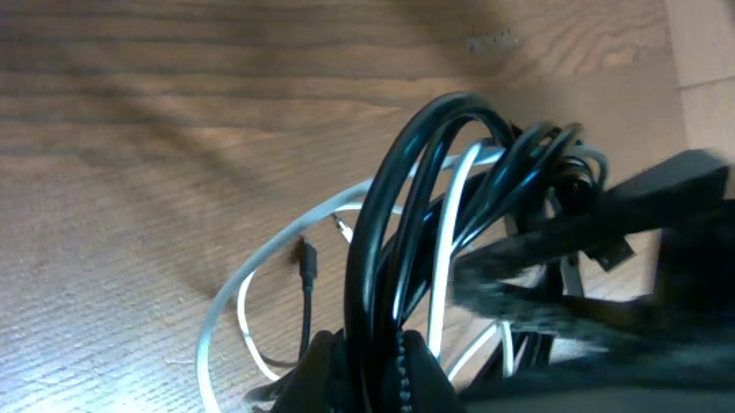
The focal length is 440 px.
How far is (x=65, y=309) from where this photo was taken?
0.201m

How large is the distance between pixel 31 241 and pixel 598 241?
22.4cm

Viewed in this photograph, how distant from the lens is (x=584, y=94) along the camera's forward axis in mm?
519

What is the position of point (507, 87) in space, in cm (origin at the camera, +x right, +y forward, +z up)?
(13.5, 42.1, 11.4)

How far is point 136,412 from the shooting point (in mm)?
217

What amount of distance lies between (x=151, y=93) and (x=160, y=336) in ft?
0.410

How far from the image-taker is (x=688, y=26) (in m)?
0.698

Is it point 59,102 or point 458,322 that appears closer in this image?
point 59,102

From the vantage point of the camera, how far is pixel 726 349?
6.9 centimetres

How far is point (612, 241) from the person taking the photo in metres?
0.118

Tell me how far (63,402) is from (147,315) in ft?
0.160

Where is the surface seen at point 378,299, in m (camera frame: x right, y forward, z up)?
(0.002, 0.095, -0.020)

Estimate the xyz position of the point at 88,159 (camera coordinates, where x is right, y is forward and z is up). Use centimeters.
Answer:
(-13.3, 20.9, 2.2)

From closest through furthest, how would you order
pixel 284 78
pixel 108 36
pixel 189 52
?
pixel 108 36 < pixel 189 52 < pixel 284 78

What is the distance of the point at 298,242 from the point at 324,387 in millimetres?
210

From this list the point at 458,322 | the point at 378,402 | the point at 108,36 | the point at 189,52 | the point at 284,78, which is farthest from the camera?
the point at 458,322

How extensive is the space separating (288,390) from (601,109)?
582 millimetres

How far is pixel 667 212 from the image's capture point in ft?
0.373

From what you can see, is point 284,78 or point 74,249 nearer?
point 74,249

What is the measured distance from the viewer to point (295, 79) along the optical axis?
0.279 metres

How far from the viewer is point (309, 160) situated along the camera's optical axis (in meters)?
0.283

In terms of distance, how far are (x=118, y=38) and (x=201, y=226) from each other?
103 mm

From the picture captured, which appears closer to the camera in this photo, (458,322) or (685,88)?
(458,322)
